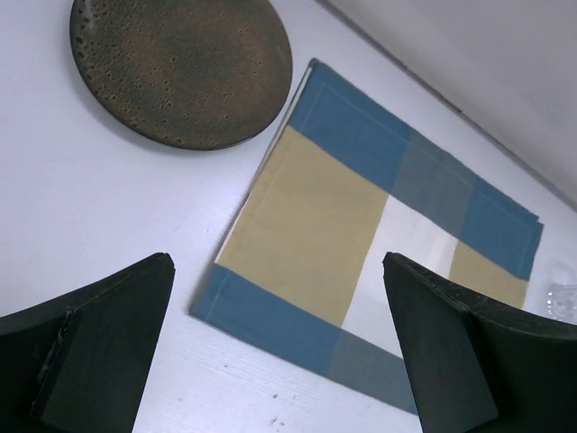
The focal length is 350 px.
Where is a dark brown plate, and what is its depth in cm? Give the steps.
Position in the image: (193, 72)
Endpoints: (81, 74), (291, 74)
Size in pixels = 291 - 81 = 210 px
Actual size ~ 23.3 cm
Distance from the camera = focal length * actual size / size in pixels = 350 * 23.3 / 210 = 38.8 cm
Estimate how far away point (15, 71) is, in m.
0.351
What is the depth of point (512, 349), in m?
0.063
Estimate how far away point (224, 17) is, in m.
0.430
